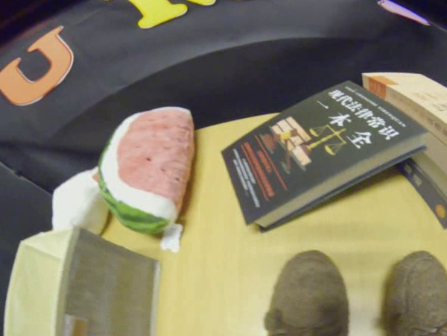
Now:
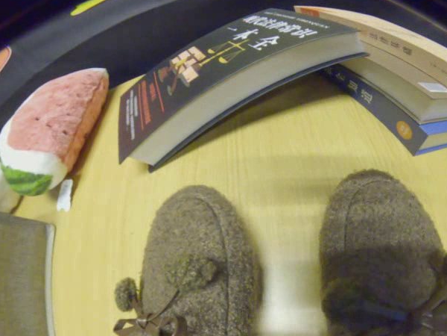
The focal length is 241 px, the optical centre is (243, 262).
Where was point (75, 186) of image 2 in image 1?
[183, 230]
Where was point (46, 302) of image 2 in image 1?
[149, 327]
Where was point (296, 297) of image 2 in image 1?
[371, 326]
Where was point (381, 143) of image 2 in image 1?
[425, 220]
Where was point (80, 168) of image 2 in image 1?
[185, 214]
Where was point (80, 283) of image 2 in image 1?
[193, 314]
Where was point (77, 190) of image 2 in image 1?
[184, 234]
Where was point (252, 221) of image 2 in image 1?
[344, 277]
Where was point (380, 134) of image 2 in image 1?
[424, 212]
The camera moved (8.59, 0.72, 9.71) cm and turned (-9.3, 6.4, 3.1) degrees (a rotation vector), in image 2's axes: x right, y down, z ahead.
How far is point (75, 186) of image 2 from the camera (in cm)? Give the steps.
Match in image 1: (183, 230)
Lens distortion: too large to triangulate
Estimated depth ≈ 26.6 cm
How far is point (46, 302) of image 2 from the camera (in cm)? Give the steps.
Match in image 1: (149, 327)
Lens distortion: too large to triangulate
Estimated depth ≈ 23.2 cm
